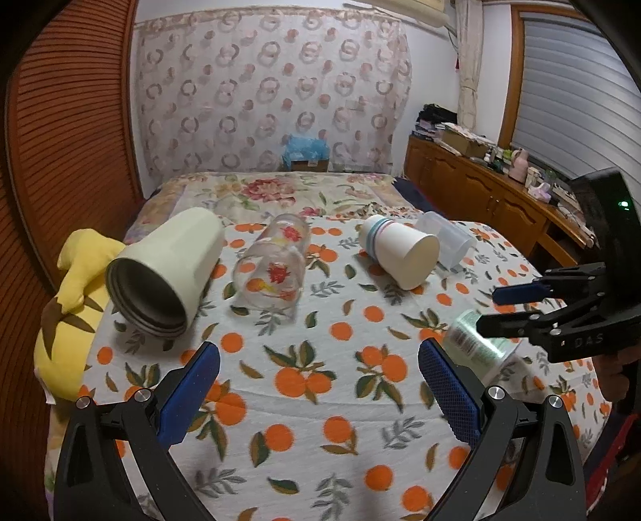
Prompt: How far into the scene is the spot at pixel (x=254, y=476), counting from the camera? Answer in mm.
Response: 120 millimeters.

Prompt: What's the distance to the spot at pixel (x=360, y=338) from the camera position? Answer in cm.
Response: 22.1 centimeters.

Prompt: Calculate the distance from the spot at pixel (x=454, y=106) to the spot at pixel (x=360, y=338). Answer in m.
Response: 2.692 meters.

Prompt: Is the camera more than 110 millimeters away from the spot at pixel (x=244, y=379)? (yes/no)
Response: Yes.

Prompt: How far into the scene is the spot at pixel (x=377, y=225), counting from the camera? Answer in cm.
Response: 28.7 centimeters.

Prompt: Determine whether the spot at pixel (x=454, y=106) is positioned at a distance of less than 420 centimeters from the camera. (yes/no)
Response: Yes.

